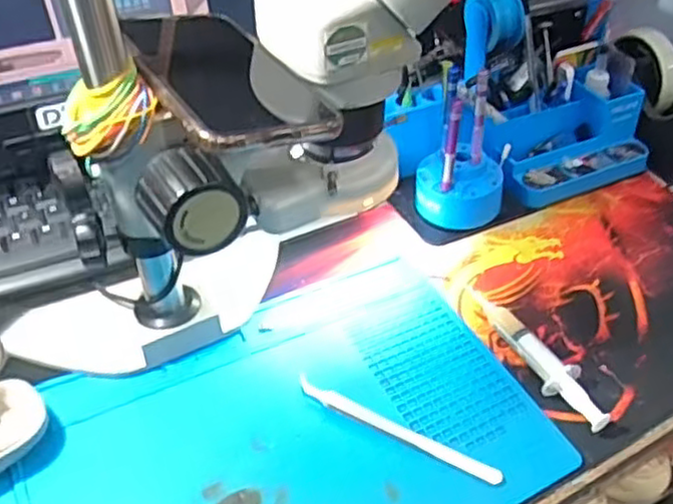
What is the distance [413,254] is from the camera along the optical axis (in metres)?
0.593

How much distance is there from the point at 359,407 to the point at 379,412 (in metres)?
0.014

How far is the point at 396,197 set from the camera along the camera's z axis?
2.114 feet

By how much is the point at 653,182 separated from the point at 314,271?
13.23 inches

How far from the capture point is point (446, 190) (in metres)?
0.590

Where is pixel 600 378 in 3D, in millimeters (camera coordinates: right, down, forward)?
(191, 92, 492)

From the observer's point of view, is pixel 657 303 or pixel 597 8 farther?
pixel 597 8

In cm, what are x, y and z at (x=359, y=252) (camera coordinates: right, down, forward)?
(2.0, 0.0, 59.7)

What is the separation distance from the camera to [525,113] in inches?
25.65

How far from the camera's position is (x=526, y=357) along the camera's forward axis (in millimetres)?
496

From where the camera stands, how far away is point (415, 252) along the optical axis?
59.5 centimetres

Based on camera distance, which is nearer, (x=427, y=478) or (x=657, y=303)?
(x=427, y=478)

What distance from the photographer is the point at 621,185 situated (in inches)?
25.63

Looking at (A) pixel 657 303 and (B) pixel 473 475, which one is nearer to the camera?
(B) pixel 473 475

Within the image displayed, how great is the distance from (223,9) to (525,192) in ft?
0.952

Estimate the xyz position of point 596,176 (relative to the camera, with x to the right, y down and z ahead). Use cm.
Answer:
(23.9, -6.9, 63.0)

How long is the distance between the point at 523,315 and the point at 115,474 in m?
0.305

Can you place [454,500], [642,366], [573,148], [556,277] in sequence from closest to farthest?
[454,500] → [642,366] → [556,277] → [573,148]

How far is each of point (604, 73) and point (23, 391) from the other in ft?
1.775

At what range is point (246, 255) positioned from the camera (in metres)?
0.590

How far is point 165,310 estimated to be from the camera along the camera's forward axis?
508 millimetres

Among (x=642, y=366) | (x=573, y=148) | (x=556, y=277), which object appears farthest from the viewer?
(x=573, y=148)

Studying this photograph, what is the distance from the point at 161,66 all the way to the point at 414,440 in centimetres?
32.7
